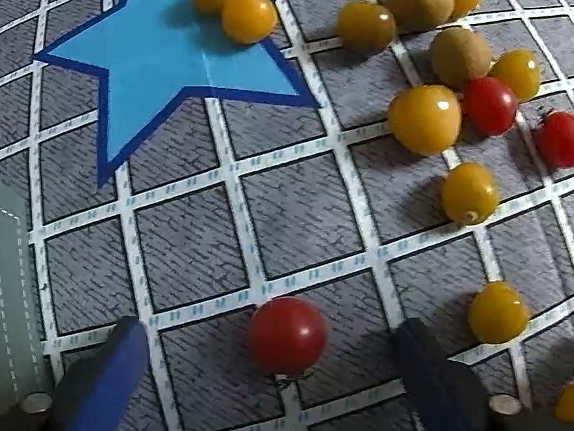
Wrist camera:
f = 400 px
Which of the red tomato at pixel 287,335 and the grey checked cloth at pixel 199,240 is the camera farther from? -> The grey checked cloth.
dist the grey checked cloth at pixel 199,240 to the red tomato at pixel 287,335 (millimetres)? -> 47 mm.
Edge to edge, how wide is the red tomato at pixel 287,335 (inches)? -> 0.9 in.
